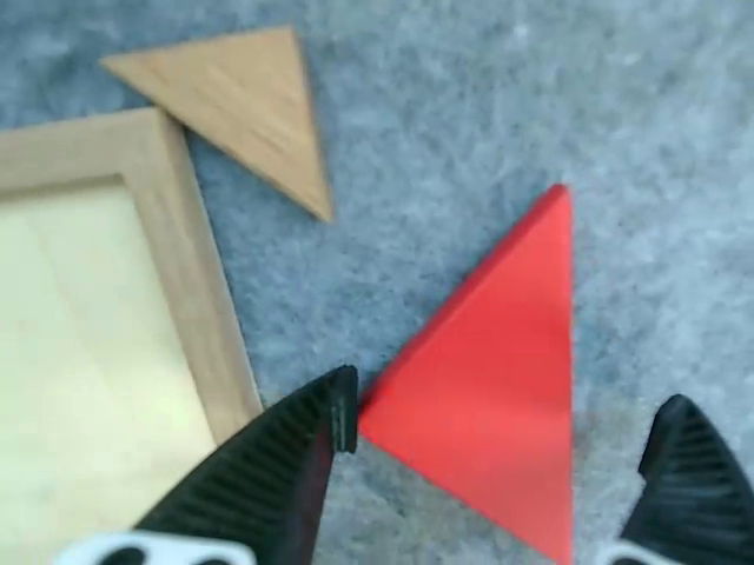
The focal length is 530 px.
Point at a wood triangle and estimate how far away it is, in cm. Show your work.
Position in the image: (242, 99)
Endpoints: (212, 144), (293, 30)
Span in the image = sqrt((293 - 212)^2 + (144 - 30)^2) = 140 px
Real span ≈ 2.4 cm
Depth = focal length * real span / span in the image = 530 * 2.4 / 140 = 9.1 cm
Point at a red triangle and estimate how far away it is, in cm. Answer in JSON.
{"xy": [495, 377], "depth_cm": 11.2}
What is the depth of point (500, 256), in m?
0.10
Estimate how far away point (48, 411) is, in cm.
12.6
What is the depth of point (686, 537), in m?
0.08
